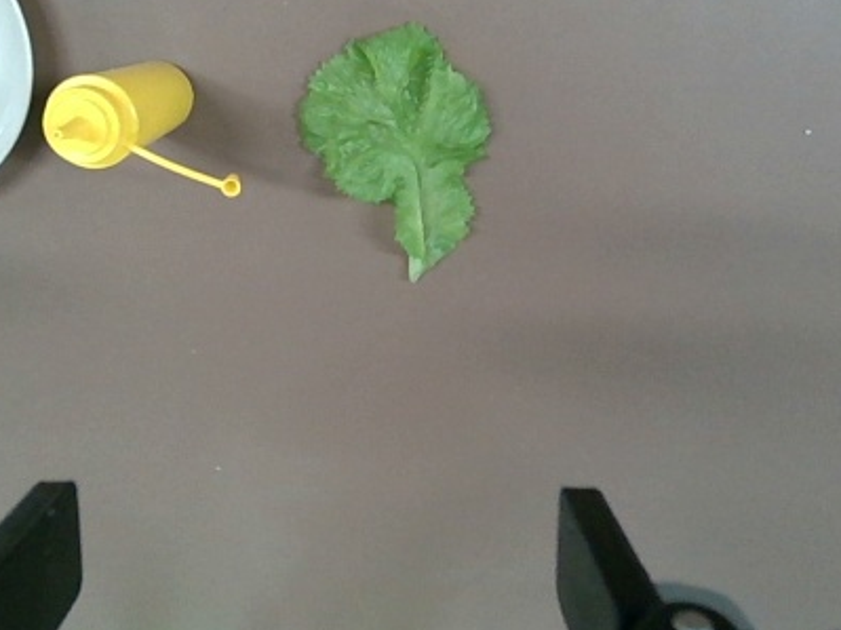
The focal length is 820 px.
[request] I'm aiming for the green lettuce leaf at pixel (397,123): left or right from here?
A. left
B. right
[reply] B.
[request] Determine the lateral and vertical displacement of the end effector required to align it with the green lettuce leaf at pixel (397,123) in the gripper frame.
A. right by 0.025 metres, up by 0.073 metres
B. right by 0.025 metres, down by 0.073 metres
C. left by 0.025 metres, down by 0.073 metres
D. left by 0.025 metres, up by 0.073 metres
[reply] A.
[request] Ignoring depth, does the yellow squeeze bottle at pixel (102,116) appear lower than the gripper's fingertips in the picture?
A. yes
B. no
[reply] B.
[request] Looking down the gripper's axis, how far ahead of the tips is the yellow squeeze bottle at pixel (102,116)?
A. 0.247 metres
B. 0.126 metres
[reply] A.
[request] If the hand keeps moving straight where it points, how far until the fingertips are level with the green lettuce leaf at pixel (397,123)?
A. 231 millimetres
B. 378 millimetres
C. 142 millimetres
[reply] B.
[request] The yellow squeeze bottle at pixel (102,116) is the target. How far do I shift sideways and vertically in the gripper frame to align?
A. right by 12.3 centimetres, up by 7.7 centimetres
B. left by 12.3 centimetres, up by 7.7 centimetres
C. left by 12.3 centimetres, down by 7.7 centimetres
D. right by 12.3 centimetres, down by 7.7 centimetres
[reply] B.
